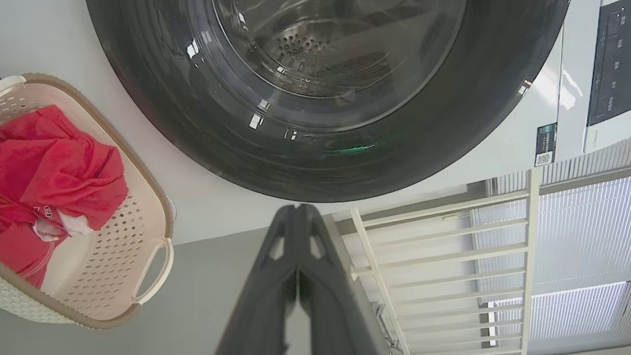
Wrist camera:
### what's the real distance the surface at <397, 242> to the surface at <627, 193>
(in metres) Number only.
1.087

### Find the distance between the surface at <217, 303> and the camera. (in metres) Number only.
0.802

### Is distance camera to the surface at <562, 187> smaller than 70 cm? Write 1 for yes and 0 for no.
0

